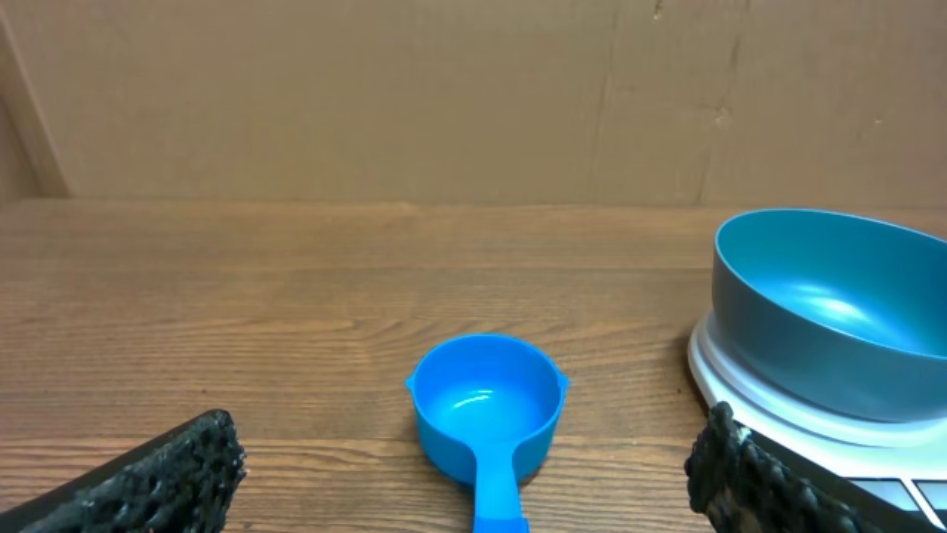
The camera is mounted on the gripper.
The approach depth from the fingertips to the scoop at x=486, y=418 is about 0.16 meters.
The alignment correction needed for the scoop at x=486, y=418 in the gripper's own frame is 0.01 meters to the right and 0.15 meters down.
